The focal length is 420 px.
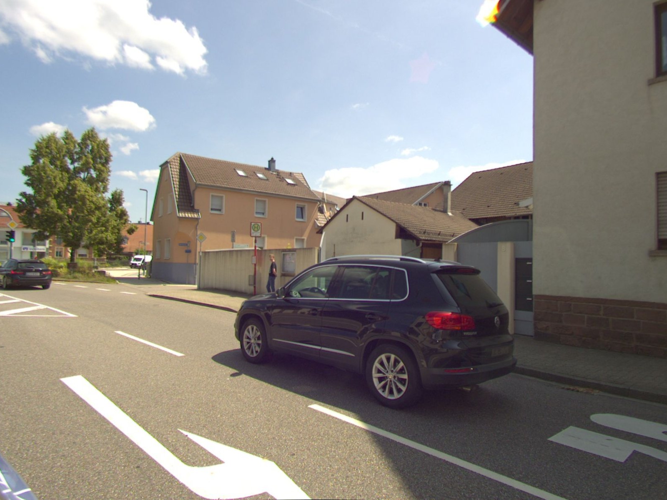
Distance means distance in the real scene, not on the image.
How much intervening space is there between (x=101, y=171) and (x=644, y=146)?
33.2 meters

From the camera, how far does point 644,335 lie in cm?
732

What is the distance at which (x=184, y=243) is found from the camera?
29.1 m

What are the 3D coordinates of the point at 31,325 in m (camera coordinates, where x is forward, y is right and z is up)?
(9.07, -6.76, -1.64)

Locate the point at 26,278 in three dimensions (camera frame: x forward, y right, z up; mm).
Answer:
(18312, -13915, -1252)

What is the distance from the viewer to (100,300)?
50.2 feet

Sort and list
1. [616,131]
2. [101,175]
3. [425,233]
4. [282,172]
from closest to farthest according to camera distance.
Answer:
[616,131], [425,233], [101,175], [282,172]

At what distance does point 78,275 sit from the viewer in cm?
2770

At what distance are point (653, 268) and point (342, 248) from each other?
781 inches

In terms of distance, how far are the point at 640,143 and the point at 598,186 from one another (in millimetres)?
920

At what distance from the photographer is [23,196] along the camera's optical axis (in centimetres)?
2975

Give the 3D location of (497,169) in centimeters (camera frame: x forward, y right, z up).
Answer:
(3716, 1442, 688)

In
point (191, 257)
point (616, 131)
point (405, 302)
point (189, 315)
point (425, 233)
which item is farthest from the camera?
point (191, 257)

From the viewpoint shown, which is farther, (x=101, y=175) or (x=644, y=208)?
(x=101, y=175)

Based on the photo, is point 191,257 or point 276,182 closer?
point 191,257

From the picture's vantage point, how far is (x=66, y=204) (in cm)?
2984

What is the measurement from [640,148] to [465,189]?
29.8m

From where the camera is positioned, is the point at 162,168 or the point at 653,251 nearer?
the point at 653,251

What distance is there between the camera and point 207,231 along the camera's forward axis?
29.7 m

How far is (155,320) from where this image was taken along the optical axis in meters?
10.7

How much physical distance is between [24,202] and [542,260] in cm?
3411

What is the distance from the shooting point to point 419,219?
83.0 ft

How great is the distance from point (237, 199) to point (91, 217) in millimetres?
10587
